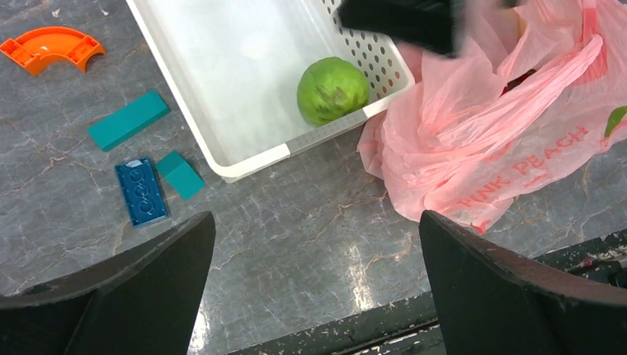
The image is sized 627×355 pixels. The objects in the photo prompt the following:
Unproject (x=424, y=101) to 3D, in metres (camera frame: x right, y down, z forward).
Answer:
(0.094, -0.065, 0.301)

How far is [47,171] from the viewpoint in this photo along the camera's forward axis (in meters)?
0.346

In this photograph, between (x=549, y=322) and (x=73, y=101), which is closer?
(x=549, y=322)

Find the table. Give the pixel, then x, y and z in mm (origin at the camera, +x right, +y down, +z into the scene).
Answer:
(313, 241), at (0, 67, 374)

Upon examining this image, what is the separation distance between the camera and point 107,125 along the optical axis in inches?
13.91

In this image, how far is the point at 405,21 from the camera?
18.2 cm

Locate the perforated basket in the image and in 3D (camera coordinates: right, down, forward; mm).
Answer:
[214, 68], at (-109, -121, 395)

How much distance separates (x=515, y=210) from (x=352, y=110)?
24.2 centimetres

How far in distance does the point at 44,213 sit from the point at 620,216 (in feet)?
2.163

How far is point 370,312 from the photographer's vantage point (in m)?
0.368

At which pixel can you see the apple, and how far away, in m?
(333, 89), 0.339 m

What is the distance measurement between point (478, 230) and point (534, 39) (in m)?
0.190

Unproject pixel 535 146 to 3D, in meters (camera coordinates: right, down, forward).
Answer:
(0.228, -0.032, 0.360)

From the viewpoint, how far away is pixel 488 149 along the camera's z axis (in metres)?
0.282

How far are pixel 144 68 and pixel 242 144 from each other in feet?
0.439

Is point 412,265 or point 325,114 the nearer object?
point 325,114

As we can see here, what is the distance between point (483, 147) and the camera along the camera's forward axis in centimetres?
27.8

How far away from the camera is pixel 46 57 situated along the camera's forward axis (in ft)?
1.177

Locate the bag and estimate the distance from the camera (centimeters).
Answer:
[527,149], 36.1 centimeters

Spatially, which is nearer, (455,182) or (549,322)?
(549,322)

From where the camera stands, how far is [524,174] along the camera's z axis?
34.7cm
